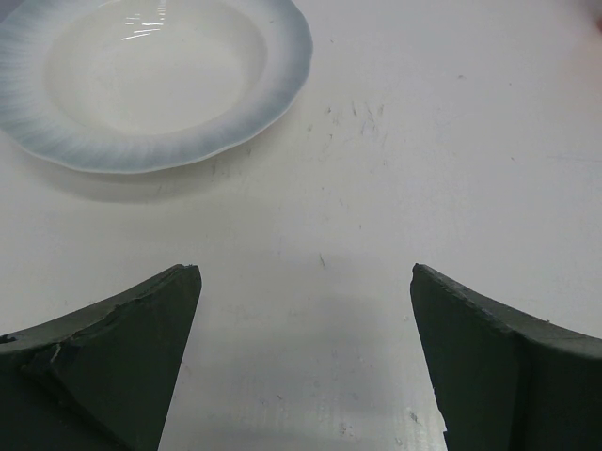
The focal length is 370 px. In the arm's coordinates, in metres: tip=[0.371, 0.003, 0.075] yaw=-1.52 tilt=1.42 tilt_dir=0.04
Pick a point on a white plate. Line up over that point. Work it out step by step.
White plate: at (124, 86)
Going straight down, the gripper lands at: (296, 317)
Offset right in the picture: about -0.128 m
Offset up in the picture: about 0.161 m
Picture right, in the arm's axes = (cos(yaw), sin(yaw)) = (cos(-1.52), sin(-1.52)) = (0.051, -0.999)
Picture up, in the arm's axes = (-sin(yaw), cos(yaw)) = (0.999, 0.051)
Move = offset right * picture right + offset up * picture up = -0.128 * (0.051, -0.999) + 0.161 * (0.999, 0.051) = (0.154, 0.136) m
Target = tip + move = (0.371, 0.003) + (0.154, 0.136) = (0.525, 0.139) m
Distance to move = sqrt(0.154^2 + 0.136^2) = 0.205 m
Lined up to begin with (within 0.02 m)? 0.205 >= 0.02, so no
